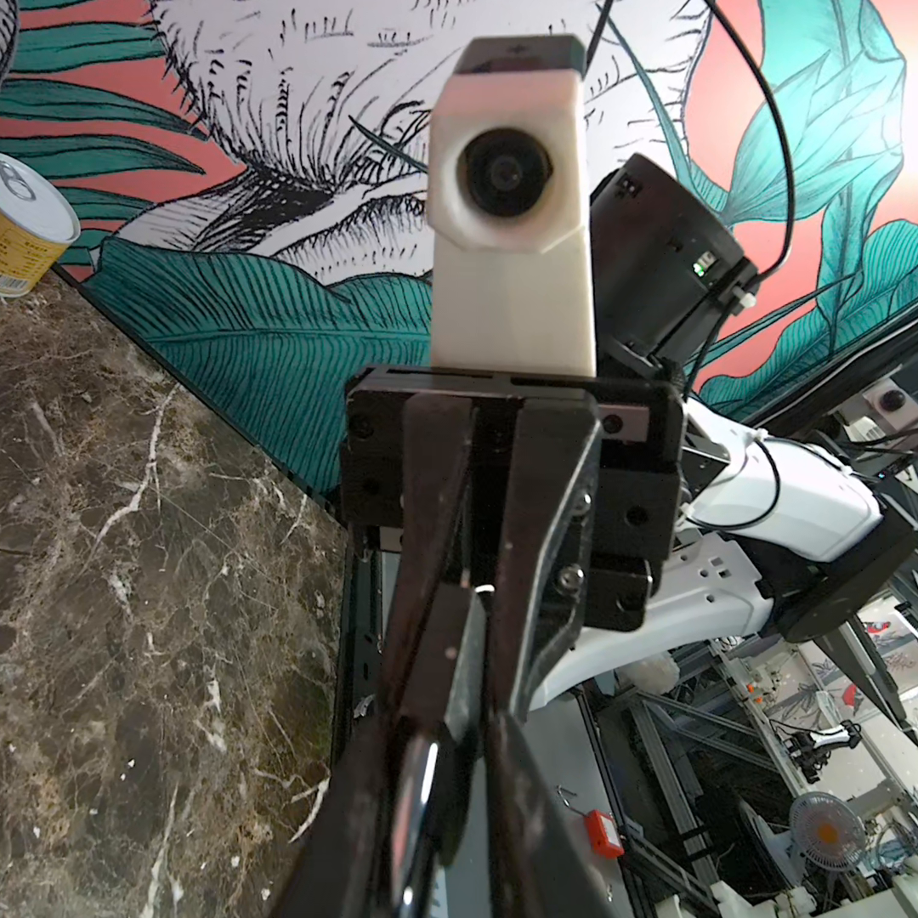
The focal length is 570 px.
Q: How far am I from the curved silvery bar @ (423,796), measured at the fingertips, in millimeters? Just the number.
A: 16
